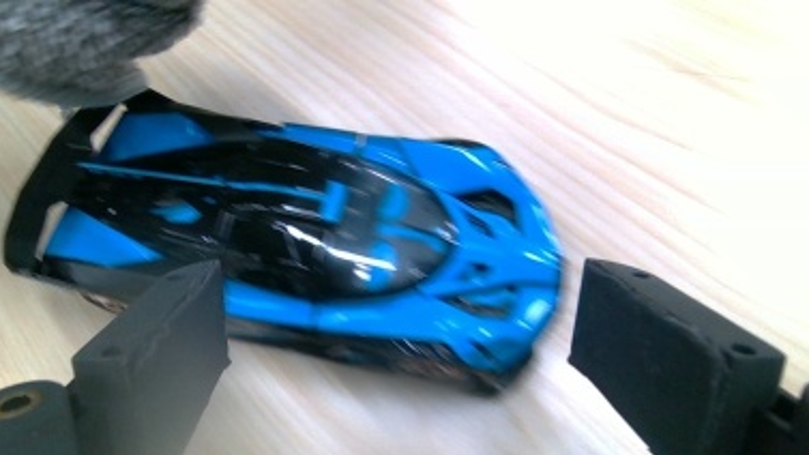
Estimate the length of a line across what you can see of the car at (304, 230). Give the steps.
Actual size ≈ 14.8 cm
Edge pixels: (30, 177), (559, 281)
Size in pixels = √((559 - 30)² + (281 - 177)²) = 539 px
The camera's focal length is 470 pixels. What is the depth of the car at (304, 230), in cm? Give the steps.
Depth = focal length × actual size / size in pixels = 470 × 14.8 / 539 = 12.9 cm
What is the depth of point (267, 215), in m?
0.116
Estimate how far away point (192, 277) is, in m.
0.080
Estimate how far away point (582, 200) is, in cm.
15.2
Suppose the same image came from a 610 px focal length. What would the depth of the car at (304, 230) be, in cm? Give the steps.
Depth = focal length × actual size / size in pixels = 610 × 14.8 / 539 = 16.7 cm
